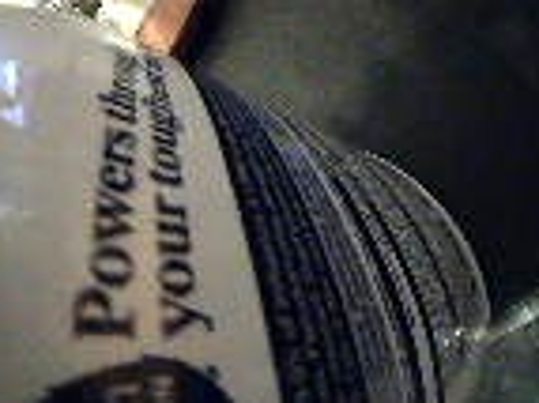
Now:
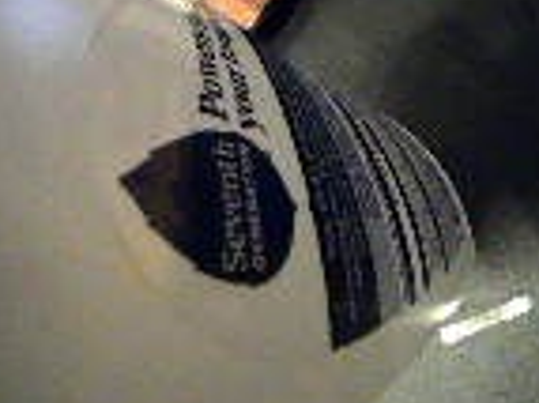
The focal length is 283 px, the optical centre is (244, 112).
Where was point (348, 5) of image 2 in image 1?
[244, 42]
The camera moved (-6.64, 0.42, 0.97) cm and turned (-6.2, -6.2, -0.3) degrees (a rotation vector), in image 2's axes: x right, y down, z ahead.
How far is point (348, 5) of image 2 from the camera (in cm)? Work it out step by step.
Same point in image 1: (244, 42)
Lens distortion: too large to triangulate
Depth by eye ≈ 23.9 cm
